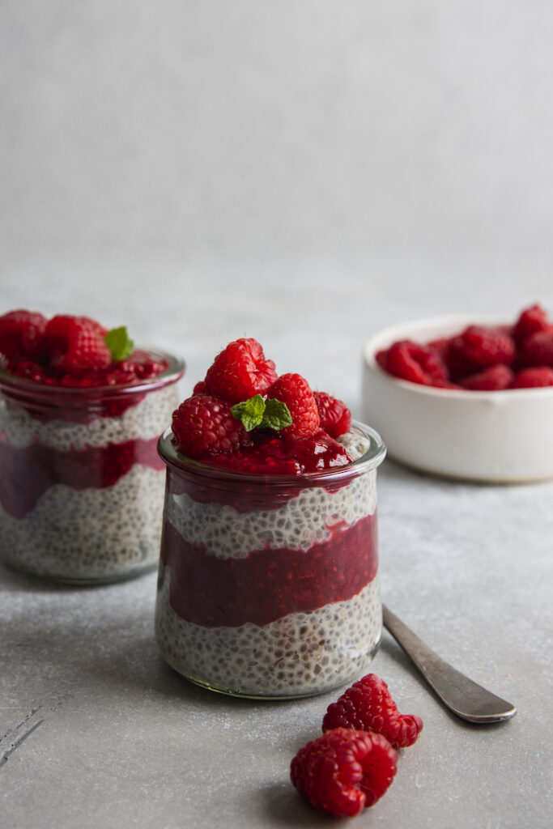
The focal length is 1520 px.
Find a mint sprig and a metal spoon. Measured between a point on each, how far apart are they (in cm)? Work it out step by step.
Mint sprig: pixel (262, 414), depth ≈ 42.4 cm
Metal spoon: pixel (448, 678), depth ≈ 45.2 cm
Offset across the image ≈ 9.6 cm
Depth offset = 45.2 - 42.4 = 2.8 cm
Straight-line distance = sqrt(offset across the image^2 + depth offset^2) = sqrt(9.6^2 + 2.8^2) = 10.0 cm
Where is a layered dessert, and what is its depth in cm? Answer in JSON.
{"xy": [268, 533], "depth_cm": 42.1}
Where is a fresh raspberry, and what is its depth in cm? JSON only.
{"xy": [344, 771], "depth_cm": 38.8}
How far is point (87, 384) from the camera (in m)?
0.485
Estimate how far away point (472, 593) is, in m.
0.515
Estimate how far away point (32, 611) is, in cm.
49.2
